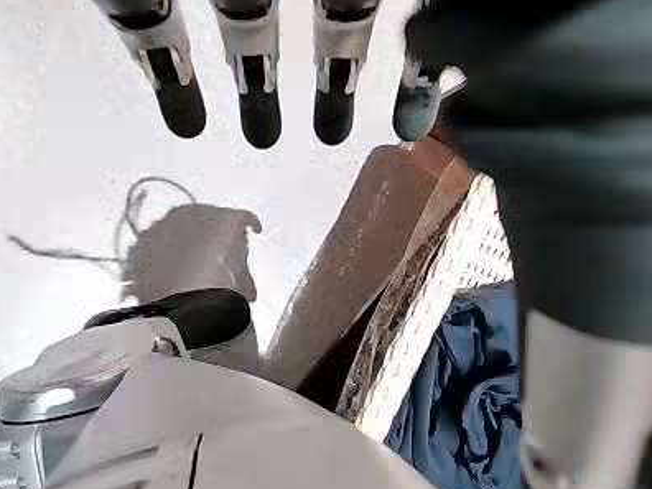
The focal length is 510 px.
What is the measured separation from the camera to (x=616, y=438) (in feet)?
0.311

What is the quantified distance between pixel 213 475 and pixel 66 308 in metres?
0.513

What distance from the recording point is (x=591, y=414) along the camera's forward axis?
0.093 meters

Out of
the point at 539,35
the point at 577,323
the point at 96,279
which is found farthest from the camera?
the point at 96,279

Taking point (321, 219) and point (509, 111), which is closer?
point (509, 111)

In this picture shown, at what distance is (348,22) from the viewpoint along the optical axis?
0.501 ft

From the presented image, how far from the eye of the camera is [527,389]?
0.336 feet

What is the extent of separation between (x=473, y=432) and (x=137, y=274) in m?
0.374

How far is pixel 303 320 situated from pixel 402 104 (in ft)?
1.499

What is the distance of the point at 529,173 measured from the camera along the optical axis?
0.214 feet

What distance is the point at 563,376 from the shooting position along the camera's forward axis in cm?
9.0

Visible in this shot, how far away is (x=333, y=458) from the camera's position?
79 millimetres

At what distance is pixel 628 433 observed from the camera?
0.094 metres

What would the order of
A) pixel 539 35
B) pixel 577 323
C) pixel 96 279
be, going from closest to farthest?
pixel 539 35 < pixel 577 323 < pixel 96 279

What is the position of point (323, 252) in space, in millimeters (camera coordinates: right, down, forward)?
(-4, 10, 611)

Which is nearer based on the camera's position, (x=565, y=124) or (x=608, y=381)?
(x=565, y=124)

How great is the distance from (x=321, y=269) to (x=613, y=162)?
55.2cm

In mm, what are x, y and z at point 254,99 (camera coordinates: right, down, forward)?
(-26, -51, 185)

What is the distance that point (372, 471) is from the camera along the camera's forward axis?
0.079 metres

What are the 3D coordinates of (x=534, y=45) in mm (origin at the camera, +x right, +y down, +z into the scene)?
(20, -19, 54)

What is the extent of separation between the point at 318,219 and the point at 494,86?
0.550 m

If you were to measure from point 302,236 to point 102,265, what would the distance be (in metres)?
0.225

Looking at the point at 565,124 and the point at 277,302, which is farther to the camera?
the point at 277,302
